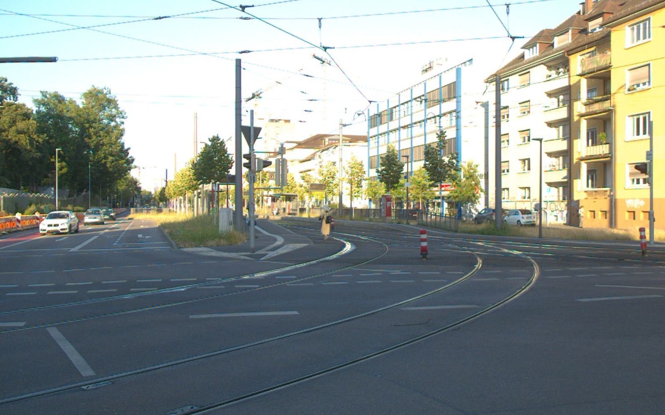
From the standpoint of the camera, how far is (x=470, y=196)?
70.7 metres

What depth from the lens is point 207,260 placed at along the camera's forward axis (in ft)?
65.6

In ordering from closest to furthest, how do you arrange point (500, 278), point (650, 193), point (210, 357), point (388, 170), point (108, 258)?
point (210, 357)
point (500, 278)
point (108, 258)
point (650, 193)
point (388, 170)

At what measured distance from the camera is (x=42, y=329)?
350 inches

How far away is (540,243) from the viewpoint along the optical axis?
2574 cm

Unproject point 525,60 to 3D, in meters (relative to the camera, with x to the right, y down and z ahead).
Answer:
(19.60, -14.28, 68.15)

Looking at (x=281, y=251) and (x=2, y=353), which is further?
(x=281, y=251)

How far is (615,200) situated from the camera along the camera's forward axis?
50.5 metres

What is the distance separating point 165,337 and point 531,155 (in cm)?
6262

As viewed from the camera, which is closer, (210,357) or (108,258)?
(210,357)

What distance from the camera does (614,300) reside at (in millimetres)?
10455

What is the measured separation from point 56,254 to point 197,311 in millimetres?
16079

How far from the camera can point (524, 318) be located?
9196 millimetres

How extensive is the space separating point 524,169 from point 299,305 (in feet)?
201

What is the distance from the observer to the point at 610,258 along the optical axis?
18492 mm

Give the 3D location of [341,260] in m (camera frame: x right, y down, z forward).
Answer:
(0.25, 1.40, 18.81)

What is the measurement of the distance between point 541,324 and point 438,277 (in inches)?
226

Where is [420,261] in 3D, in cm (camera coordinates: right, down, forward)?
(236, 137, 1803)

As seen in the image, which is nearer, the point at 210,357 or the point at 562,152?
the point at 210,357

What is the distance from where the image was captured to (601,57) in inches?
2050

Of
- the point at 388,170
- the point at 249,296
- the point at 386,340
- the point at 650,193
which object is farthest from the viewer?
the point at 388,170

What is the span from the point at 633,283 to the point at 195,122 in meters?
55.8

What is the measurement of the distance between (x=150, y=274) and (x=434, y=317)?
8703 millimetres
